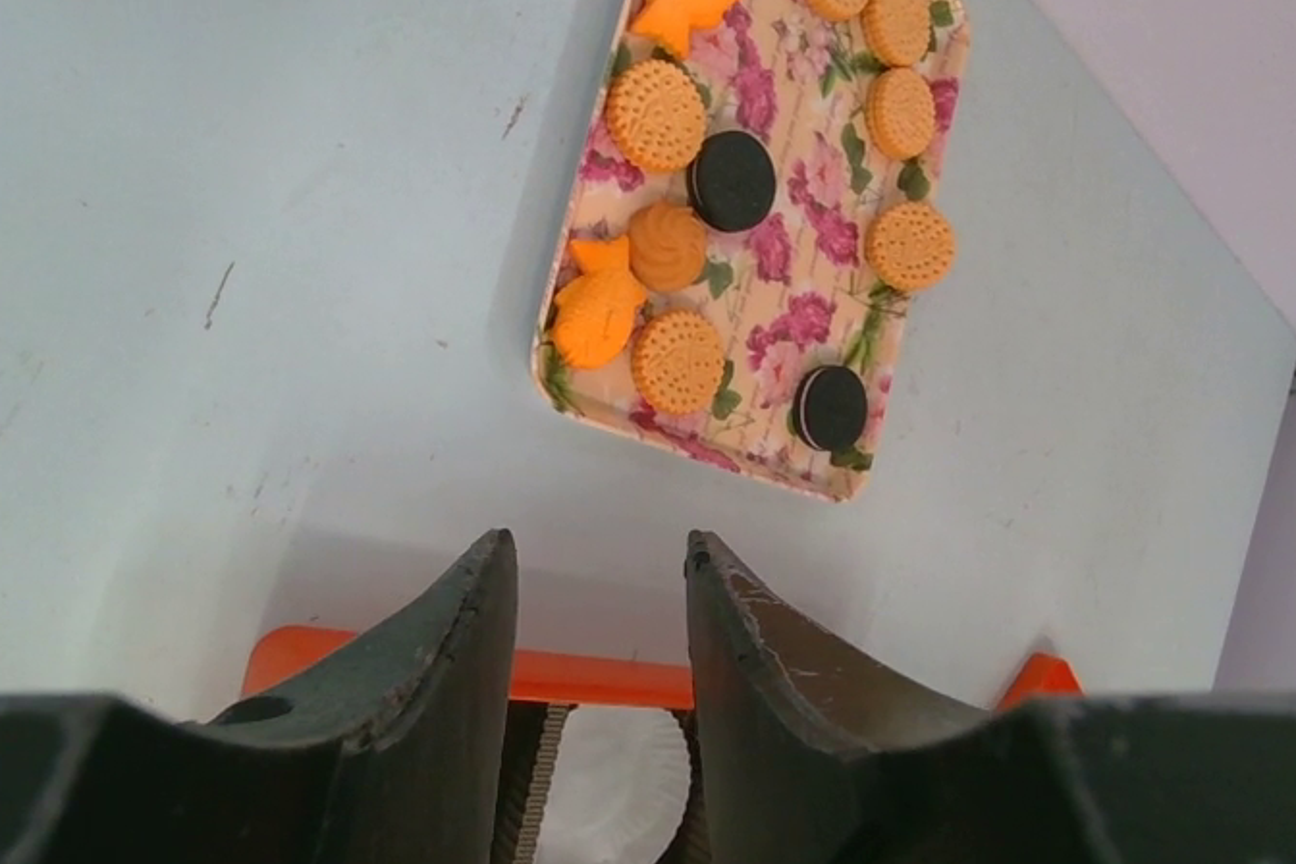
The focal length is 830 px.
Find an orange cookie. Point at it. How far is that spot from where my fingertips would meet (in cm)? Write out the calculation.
Where the fingertips would meet: at (599, 547), depth ~ 14.9 cm
Orange cookie: at (652, 107), depth ~ 36.2 cm
Ahead = object depth - fingertip depth = 36.2 - 14.9 = 21.3 cm
Right of the fingertips ~ 2.1 cm
Down from the fingertips ~ -16.7 cm
Distance = sqrt(ahead**2 + right**2 + down**2) = sqrt(21.3**2 + 2.1**2 + (-16.7)**2) = 27.1 cm
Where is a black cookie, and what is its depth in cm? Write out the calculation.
Pixel: (731, 170)
Edges: (731, 132), (731, 232)
Apparent size = 232 - 132 = 100 px
Actual size ~ 4.6 cm
Depth = focal length * actual size / apparent size = 830 * 4.6 / 100 = 38.2 cm
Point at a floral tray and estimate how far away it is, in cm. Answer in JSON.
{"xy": [793, 299], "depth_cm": 42.8}
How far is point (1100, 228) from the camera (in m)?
0.582
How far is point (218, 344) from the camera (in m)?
0.292
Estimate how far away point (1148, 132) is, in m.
0.596
